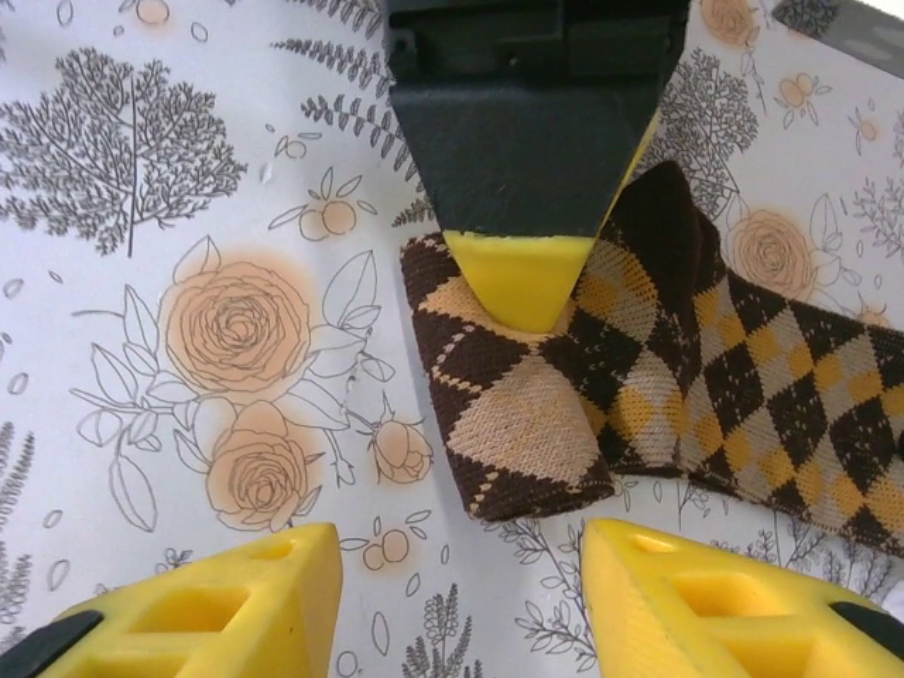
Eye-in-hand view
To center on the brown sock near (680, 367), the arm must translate right.
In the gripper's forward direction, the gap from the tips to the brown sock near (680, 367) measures 0.074 m.
